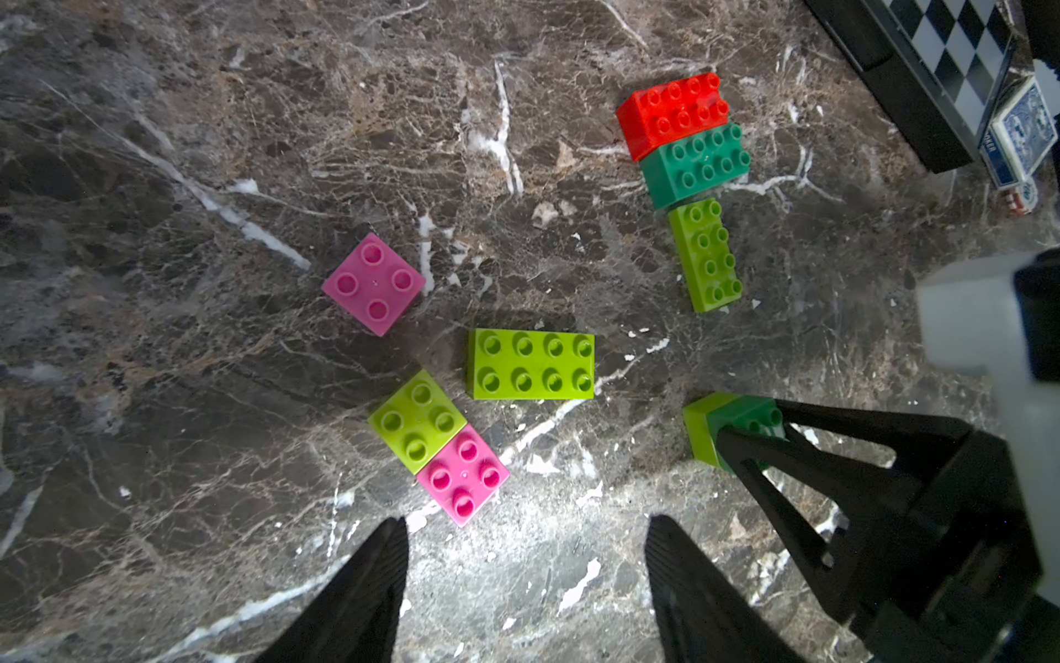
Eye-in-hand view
**Question:** Please tell me how long the green toy block seen at <520, 364> is.
Options: 14 cm | 32 cm | 70 cm | 7 cm
**Answer:** 7 cm

**Question:** How far does the lime green lego brick seen at <701, 236> sit from the green toy block seen at <520, 364>?
Options: 24 cm | 8 cm | 5 cm | 14 cm
**Answer:** 14 cm

**Question:** Out of the green toy block seen at <520, 364> and the lime green lego brick seen at <701, 236>, which is closer in?
Options: the lime green lego brick | the green toy block
**Answer:** the green toy block

